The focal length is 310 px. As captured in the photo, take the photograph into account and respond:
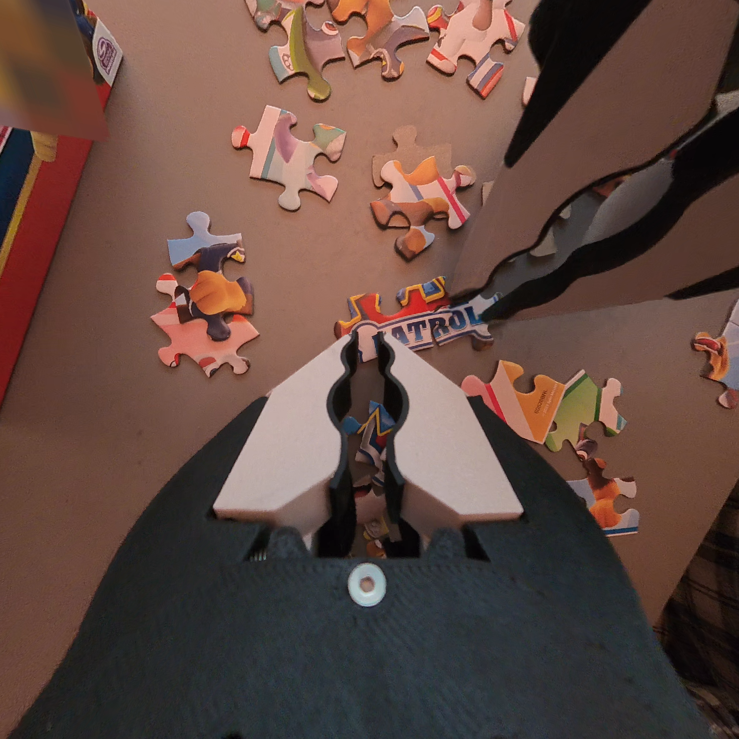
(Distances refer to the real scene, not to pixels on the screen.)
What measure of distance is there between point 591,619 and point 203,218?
0.603ft

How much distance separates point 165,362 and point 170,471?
0.176 feet

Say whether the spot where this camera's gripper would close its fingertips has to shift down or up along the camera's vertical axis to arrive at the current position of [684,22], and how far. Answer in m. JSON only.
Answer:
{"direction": "up", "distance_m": 0.049}

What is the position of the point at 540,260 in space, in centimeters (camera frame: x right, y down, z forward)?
(8.7, -5.5, 15.7)

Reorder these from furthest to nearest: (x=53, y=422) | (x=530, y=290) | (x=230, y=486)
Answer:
1. (x=53, y=422)
2. (x=530, y=290)
3. (x=230, y=486)

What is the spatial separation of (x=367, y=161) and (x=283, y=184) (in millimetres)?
42

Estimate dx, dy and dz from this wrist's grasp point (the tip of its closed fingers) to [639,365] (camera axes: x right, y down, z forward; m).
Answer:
(0.145, 0.013, 0.014)

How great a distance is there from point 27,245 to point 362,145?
0.492ft

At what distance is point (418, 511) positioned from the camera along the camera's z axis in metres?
0.069

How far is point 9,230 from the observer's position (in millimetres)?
119

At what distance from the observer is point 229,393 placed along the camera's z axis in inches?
5.99

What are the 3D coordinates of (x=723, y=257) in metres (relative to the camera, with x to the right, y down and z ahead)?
(0.094, -0.030, 0.083)

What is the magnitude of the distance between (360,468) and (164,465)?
3.79 inches

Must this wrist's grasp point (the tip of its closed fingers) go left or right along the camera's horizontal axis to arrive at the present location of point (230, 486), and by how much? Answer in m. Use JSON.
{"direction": "left", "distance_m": 0.031}

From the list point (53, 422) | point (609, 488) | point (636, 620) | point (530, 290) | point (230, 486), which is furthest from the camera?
point (609, 488)

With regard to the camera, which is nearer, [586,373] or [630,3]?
[630,3]

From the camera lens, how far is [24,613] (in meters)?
0.152

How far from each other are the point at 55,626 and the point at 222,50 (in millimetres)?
286

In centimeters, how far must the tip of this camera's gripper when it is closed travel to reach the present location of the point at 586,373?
11.7

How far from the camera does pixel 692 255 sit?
0.085 m

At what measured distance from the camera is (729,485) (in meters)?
0.174

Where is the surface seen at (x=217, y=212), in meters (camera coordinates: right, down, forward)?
(-0.072, -0.074, 0.146)

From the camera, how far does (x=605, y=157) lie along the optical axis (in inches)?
3.03

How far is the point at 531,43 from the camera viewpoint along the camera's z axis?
3.31 inches

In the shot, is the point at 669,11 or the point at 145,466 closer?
the point at 669,11

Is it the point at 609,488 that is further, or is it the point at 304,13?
the point at 609,488

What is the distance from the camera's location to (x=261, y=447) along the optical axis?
7.8 cm
